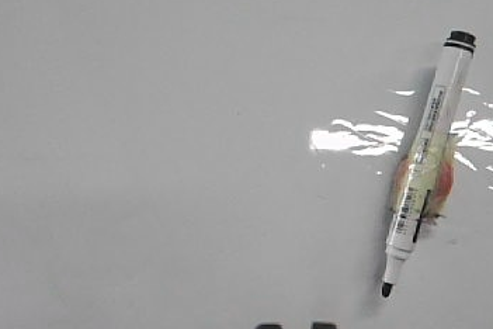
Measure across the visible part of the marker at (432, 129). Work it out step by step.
Physical span ≈ 13.5 cm
Edges: (387, 295), (460, 31)
Span in the image = sqrt((460 - 387)^2 + (295 - 31)^2) = 274 px
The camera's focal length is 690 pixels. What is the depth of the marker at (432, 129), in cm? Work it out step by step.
Distance = focal length * physical span / span in the image = 690 * 13.5 / 274 = 34.0 cm
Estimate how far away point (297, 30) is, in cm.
36.0
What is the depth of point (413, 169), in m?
0.34
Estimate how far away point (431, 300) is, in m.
0.36
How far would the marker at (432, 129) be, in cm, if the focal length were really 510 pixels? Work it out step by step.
Distance = focal length * physical span / span in the image = 510 * 13.5 / 274 = 25.1 cm
